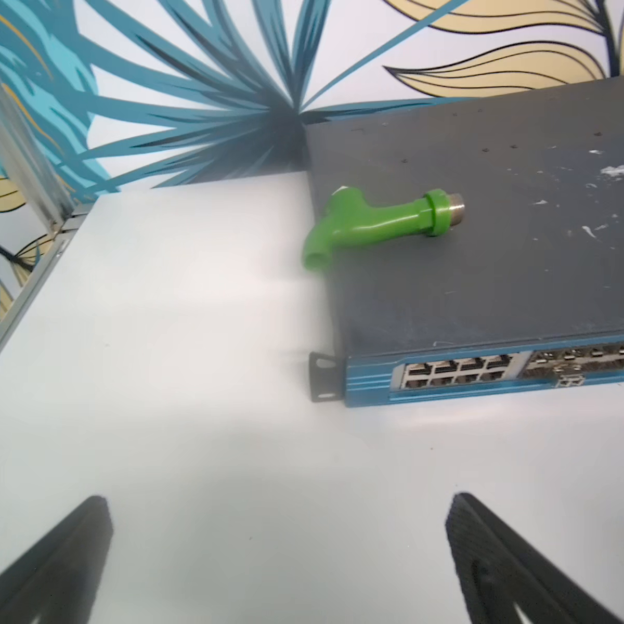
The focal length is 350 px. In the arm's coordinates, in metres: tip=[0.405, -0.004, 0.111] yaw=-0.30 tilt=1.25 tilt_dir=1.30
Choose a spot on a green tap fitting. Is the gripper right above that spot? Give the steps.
Green tap fitting: pixel (373, 227)
Going straight down, the gripper lands at: (296, 579)
Gap right in the image ≈ 0.059 m
Gap up in the image ≈ 0.163 m
Image right, in the arm's axes = (cos(yaw), sin(yaw)) = (cos(-0.30), sin(-0.30)) = (0.955, -0.296)
Image up, in the arm's axes = (-sin(yaw), cos(yaw)) = (0.296, 0.955)
Move = gap right * image right + gap up * image up = 0.059 * (0.955, -0.296) + 0.163 * (0.296, 0.955) = (0.105, 0.138) m
Goal = tip + move = (0.405, -0.004) + (0.105, 0.138) = (0.510, 0.134) m
Length of the move = sqrt(0.105^2 + 0.138^2) = 0.173 m
Lined up (within 0.02 m)? 0.173 >= 0.02, so no
